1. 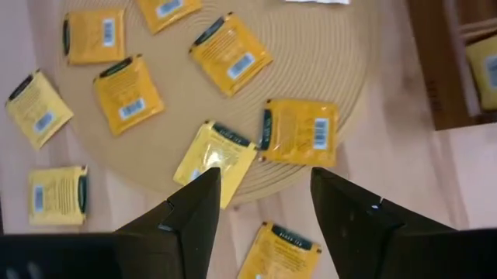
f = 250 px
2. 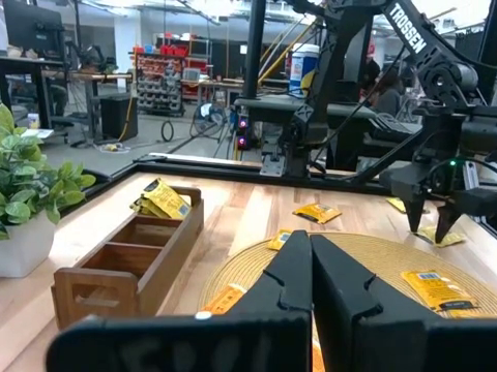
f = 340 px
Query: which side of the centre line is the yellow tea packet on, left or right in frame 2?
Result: left
